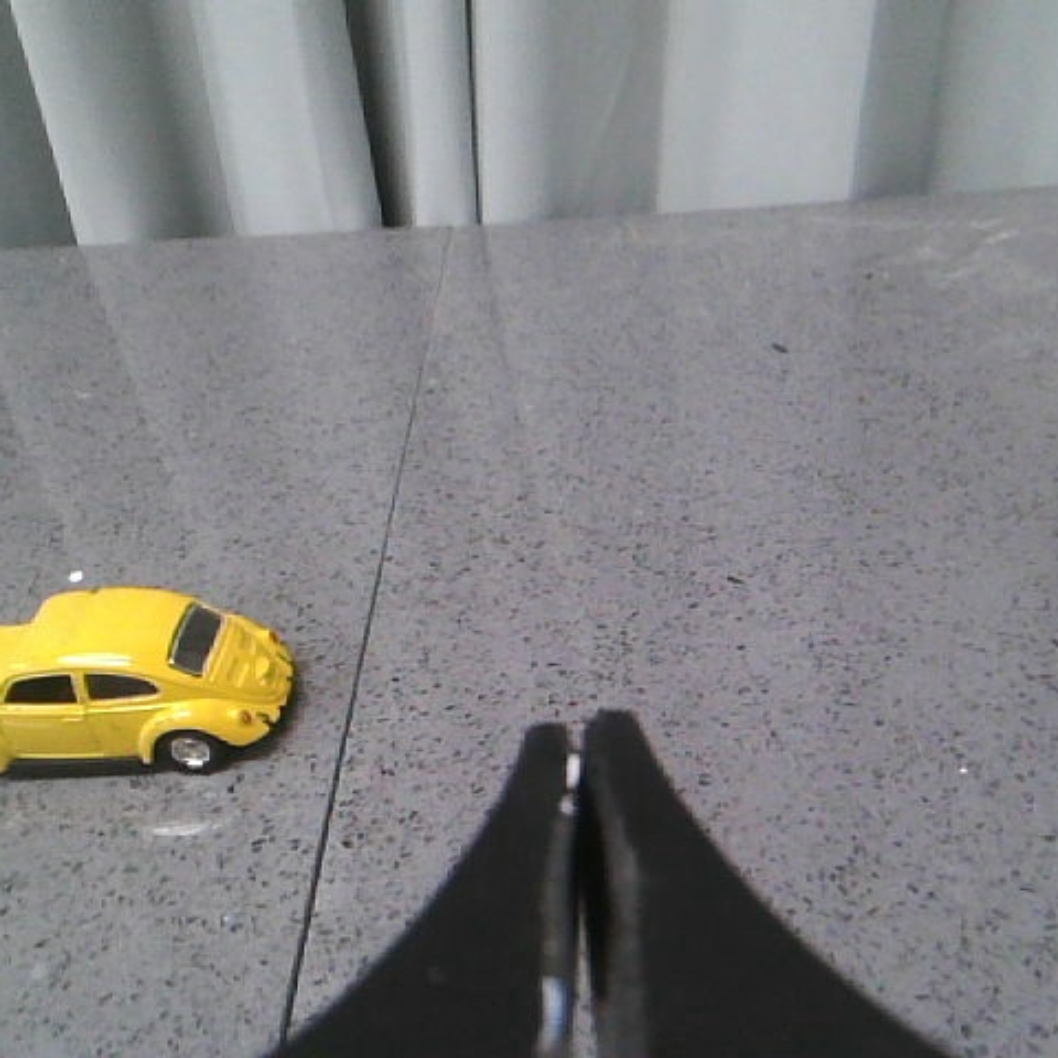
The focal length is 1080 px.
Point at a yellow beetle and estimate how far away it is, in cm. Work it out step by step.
Pixel: (146, 673)
Opposite edges: (93, 590), (98, 759)
Span in pixels = sqrt((98 - 93)^2 + (759 - 590)^2) = 169 px
Actual span ≈ 4.8 cm
Depth = focal length * actual span / span in pixels = 1080 * 4.8 / 169 = 30.7 cm
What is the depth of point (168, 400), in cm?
49.8
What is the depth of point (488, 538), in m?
0.396
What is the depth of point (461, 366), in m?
0.512
